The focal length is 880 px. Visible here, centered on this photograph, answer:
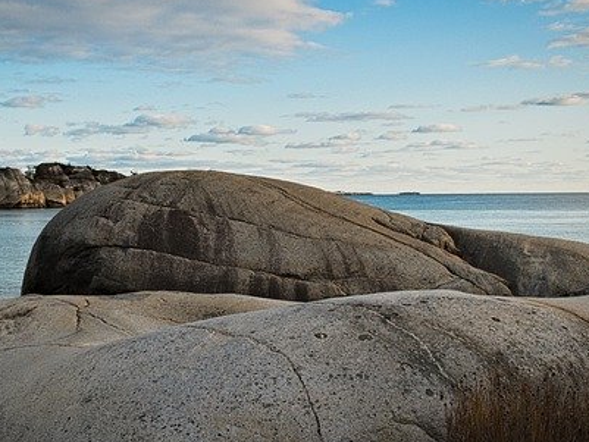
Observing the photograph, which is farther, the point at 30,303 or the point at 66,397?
the point at 30,303

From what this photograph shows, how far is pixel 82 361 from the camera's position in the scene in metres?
7.75

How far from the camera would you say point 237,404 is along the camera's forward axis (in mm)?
6770

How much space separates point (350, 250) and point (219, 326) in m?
8.12

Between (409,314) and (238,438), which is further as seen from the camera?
(409,314)

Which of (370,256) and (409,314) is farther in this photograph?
(370,256)

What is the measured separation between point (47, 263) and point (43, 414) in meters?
9.07

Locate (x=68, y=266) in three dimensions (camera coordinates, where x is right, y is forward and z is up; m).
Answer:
(-4.10, 15.63, -0.83)

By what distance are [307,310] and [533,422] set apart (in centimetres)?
227

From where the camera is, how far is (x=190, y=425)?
21.8 feet

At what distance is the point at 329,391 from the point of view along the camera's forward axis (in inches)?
272

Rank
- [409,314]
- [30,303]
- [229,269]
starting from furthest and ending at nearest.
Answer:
[229,269]
[30,303]
[409,314]

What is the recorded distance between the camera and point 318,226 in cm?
1602

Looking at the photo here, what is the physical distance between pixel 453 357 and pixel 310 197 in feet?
31.6

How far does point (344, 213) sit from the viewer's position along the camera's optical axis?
54.9 feet

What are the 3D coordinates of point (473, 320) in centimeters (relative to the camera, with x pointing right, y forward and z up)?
(160, 796, -89)

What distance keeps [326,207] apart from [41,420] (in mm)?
10113

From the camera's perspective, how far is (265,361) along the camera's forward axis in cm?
713

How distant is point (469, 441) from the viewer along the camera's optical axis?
21.2 ft

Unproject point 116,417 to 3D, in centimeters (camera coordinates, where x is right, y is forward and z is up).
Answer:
(-140, 684, -156)

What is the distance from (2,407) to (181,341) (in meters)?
1.67

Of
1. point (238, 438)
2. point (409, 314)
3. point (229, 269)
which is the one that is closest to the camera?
point (238, 438)

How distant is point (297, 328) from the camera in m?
7.53
